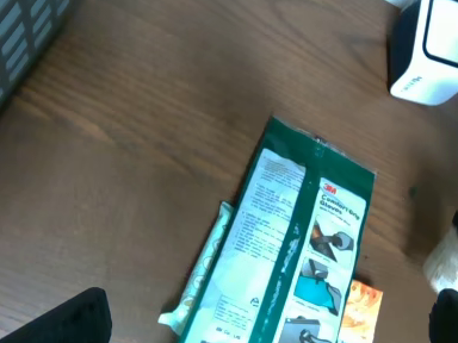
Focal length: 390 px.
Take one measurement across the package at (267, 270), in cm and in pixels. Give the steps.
Real size ≈ 13.0 cm
Edge pixels: (219, 251), (345, 302)
Apparent size = sqrt((345 - 219)^2 + (302 - 251)^2) = 136 px
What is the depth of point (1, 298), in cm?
30.8
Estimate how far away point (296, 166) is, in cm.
41.3
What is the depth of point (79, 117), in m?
0.36
